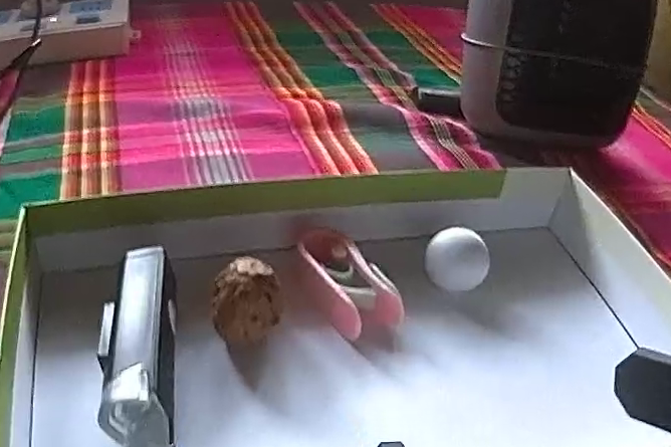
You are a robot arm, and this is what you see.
Q: If every pixel's x is replaced by image width minus x, does the walnut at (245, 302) then sit to the right or left of the power strip?
A: left
Q: Reading the scene left to right like a line of text, which comes first, the walnut or the power strip?
A: the power strip
Q: If the image were displayed upside down on a monitor, which of the power strip or the walnut would a viewer see further up the screen?
A: the walnut
Q: With focus locked on the power strip, does the walnut sit behind the focus or in front of the focus?
A: in front of the focus
Q: Turn the image a quarter turn counterclockwise. Which of the walnut or the power strip would then be further left?
A: the power strip
